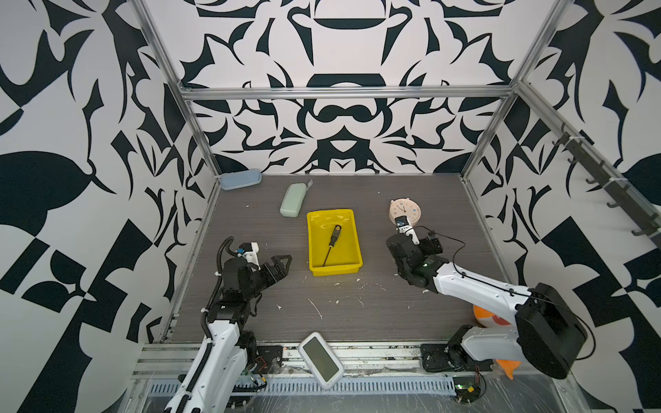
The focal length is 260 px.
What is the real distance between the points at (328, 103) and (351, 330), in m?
0.809
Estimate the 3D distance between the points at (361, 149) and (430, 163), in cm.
34.4
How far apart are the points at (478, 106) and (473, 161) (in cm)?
26.1
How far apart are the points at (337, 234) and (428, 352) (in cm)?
47.3
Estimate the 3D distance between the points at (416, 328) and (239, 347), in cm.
52.1
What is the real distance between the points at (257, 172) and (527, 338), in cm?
108.4
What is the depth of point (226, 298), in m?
0.643
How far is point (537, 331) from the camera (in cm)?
41.7
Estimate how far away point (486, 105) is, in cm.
101.7
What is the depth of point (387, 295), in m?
0.882
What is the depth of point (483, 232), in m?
1.073
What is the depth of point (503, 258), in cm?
101.5
